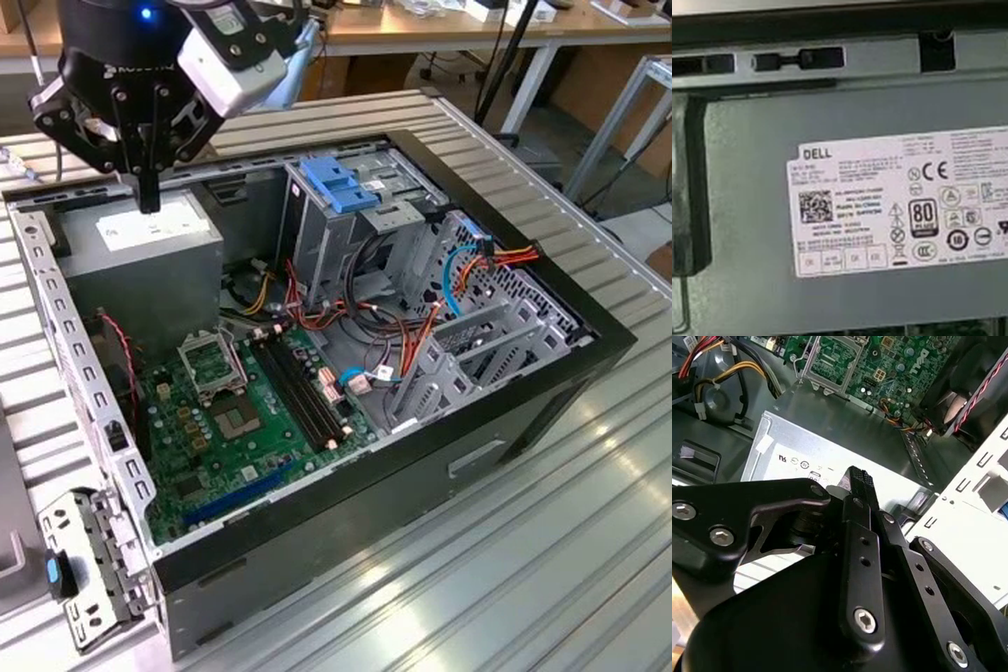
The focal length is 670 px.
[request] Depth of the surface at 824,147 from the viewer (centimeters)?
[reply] 21
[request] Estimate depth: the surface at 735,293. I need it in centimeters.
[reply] 22
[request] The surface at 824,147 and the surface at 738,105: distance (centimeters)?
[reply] 3
